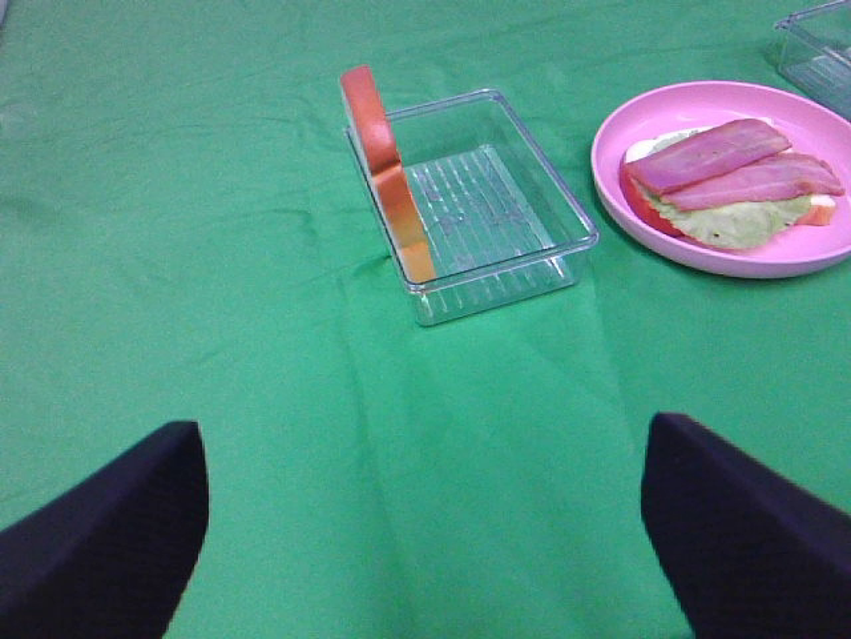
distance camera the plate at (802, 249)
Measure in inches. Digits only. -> 18.3
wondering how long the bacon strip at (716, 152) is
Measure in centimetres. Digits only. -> 11.7
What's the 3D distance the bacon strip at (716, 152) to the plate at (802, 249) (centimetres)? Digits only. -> 9.3
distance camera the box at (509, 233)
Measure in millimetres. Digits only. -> 501
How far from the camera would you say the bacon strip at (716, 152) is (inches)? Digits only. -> 19.4
